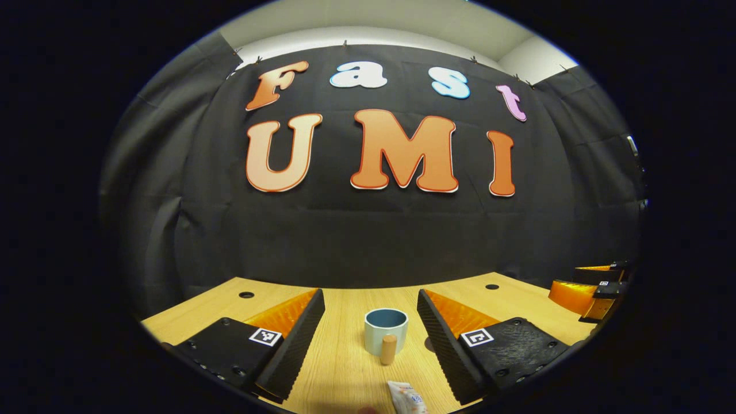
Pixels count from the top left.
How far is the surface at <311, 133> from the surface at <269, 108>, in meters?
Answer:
The vector from the surface at <311, 133> to the surface at <269, 108> has a length of 0.257 m.
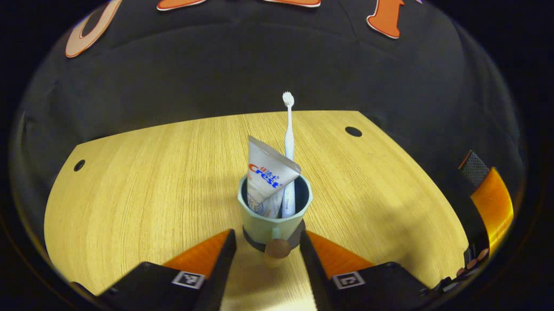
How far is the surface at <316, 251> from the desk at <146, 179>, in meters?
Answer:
The vector from the surface at <316, 251> to the desk at <146, 179> has a length of 0.321 m.
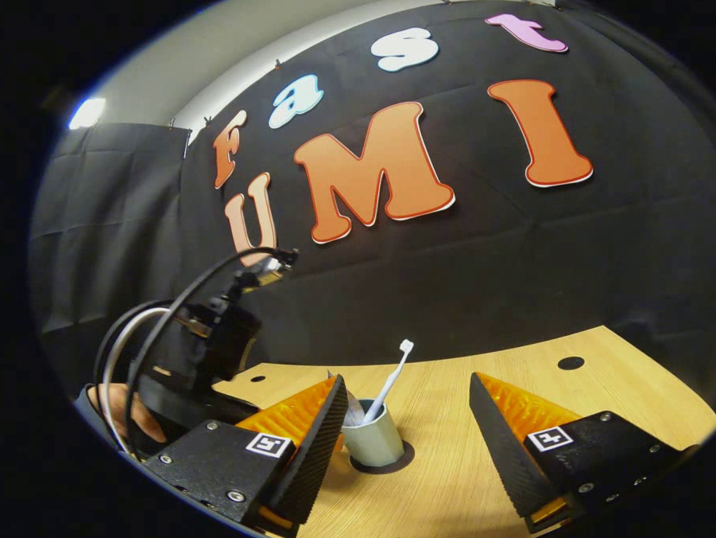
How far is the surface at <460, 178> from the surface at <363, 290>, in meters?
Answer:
The vector from the surface at <460, 178> to the surface at <363, 290> has a length of 0.345 m.
